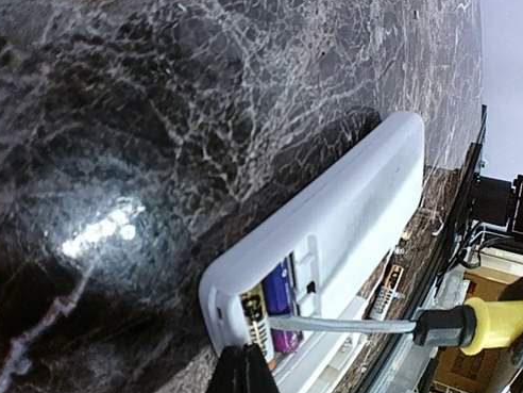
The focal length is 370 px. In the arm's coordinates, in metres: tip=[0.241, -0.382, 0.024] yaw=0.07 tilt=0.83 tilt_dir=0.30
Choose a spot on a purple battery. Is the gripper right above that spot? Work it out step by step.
Purple battery: at (276, 285)
Where the gripper would land: (210, 339)
Error right in the image ≈ 0.012 m
Error up in the image ≈ 0.021 m
Image right, in the arm's axes = (cos(yaw), sin(yaw)) = (cos(0.07), sin(0.07)) = (0.998, 0.070)
Image up, in the arm's axes = (-sin(yaw), cos(yaw)) = (-0.070, 0.998)
Move = error right × image right + error up × image up = 0.012 × (0.998, 0.070) + 0.021 × (-0.070, 0.998) = (0.011, 0.022) m
New position = tip + move = (0.241, -0.382) + (0.011, 0.022) = (0.252, -0.360) m
Length of the move = √(0.011² + 0.022²) = 0.025 m
Lined up (within 0.02 m)? 0.025 ≥ 0.02, so no
